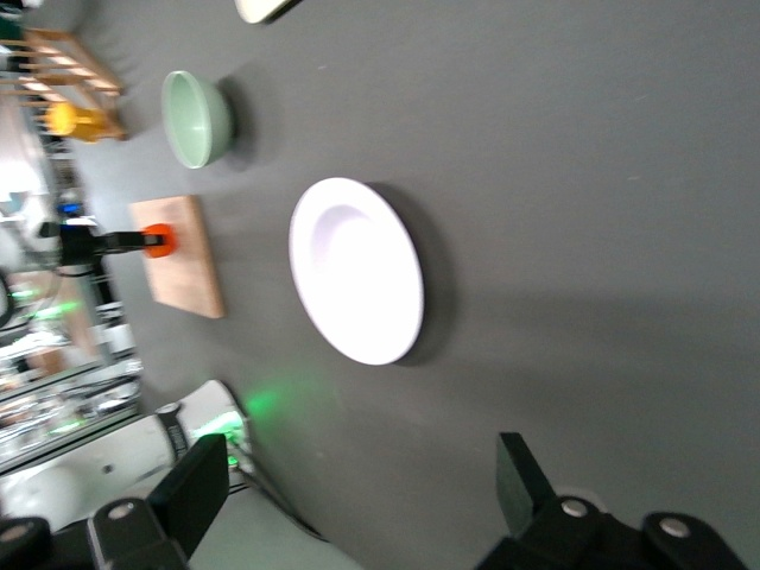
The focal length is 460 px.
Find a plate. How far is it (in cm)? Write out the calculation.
Location: (354, 264)
Endpoints: (325, 179), (386, 362)
Apparent size = √((386 − 325)² + (362 − 179)²) = 193 px
Real size ≈ 21.4 cm
Depth = focal length × real size ÷ apparent size = 460 × 21.4 ÷ 193 = 51.0 cm
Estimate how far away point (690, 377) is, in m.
0.332
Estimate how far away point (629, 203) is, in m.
0.329
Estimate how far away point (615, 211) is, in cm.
33.7
